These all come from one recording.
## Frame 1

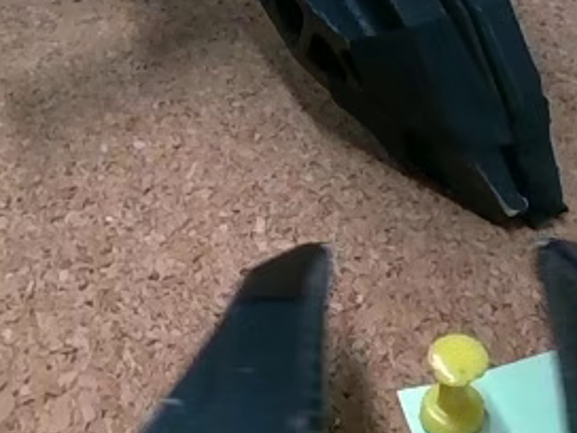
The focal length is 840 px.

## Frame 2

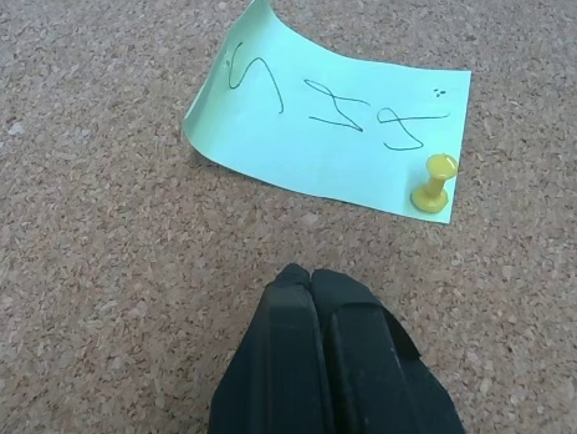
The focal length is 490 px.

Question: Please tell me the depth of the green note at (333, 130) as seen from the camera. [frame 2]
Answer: 133 millimeters

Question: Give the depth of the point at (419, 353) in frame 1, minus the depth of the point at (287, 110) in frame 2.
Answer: -27 millimeters

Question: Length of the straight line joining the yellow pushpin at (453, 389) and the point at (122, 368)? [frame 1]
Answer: 44 millimeters

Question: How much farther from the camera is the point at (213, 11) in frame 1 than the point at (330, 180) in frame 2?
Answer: 53 millimeters

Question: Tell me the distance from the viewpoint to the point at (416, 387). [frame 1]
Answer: 106 millimeters

